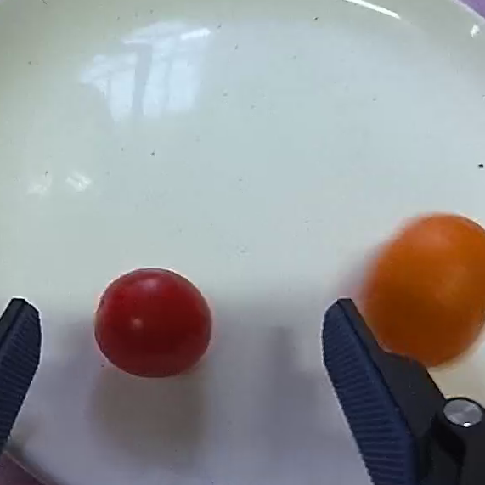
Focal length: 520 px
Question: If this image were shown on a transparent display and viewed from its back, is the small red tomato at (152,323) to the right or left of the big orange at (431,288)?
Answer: right

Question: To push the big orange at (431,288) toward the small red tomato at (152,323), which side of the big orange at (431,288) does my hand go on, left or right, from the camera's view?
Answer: right

